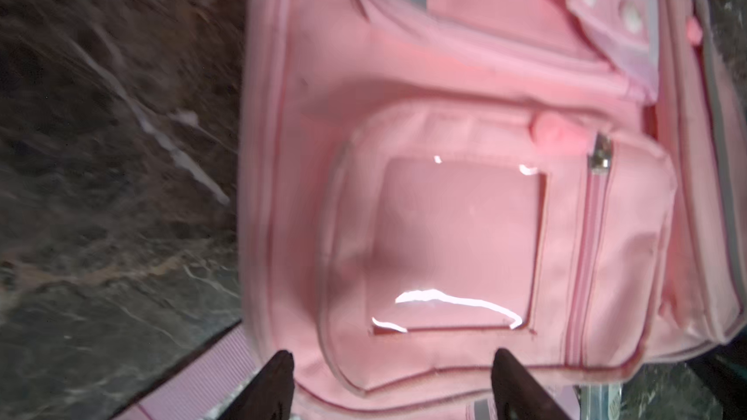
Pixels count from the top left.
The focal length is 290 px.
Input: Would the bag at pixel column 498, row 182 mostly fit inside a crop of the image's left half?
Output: No.
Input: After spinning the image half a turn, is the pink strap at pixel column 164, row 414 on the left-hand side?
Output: No.
